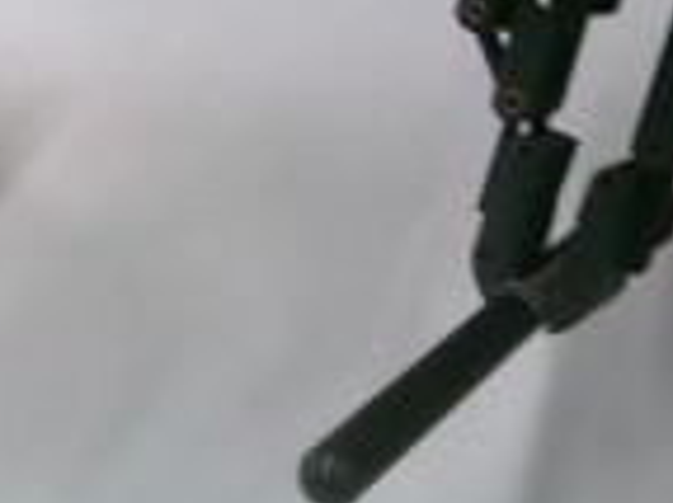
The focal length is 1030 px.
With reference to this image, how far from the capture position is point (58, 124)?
41.4cm

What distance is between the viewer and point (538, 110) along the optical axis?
9.60 inches

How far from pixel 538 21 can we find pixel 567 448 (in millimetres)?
138

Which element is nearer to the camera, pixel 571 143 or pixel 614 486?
pixel 571 143

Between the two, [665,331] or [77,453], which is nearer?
[77,453]

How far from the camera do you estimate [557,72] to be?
24.1 cm

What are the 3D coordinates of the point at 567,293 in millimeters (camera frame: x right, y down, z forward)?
(50, 9, 241)

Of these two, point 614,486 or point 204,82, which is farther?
point 204,82

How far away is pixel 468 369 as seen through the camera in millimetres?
218

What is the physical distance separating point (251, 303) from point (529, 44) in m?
0.147

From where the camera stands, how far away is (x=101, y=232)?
0.369 meters

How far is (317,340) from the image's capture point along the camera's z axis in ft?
1.110

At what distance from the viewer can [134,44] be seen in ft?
1.504

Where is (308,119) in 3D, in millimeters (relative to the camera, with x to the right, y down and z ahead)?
(-13, -55, 423)

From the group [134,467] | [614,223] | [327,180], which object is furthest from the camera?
[327,180]

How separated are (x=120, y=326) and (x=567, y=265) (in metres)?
0.157

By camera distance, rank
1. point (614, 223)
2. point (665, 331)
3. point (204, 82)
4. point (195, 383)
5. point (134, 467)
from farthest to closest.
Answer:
point (204, 82), point (665, 331), point (195, 383), point (134, 467), point (614, 223)

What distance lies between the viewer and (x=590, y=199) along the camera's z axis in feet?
0.763

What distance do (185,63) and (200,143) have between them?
0.196 feet

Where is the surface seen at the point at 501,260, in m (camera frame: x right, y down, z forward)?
(0.037, 0.002, 0.252)

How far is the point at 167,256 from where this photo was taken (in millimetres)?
362

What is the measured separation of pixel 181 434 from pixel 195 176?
0.119 m

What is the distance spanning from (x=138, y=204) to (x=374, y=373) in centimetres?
11.3
